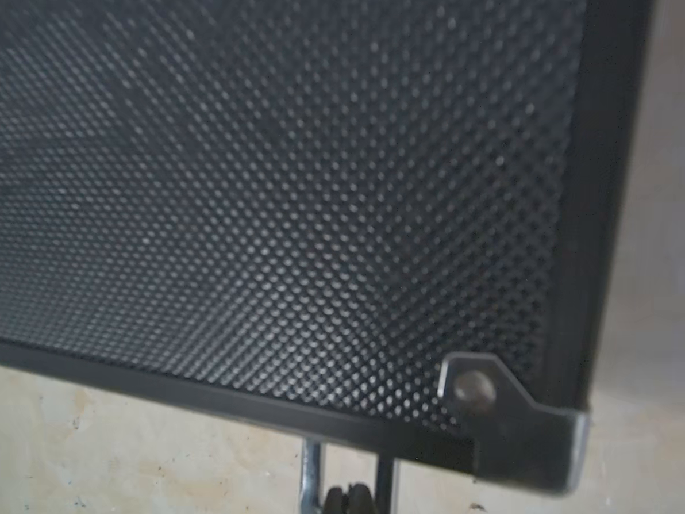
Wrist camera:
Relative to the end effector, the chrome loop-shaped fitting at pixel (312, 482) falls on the left.
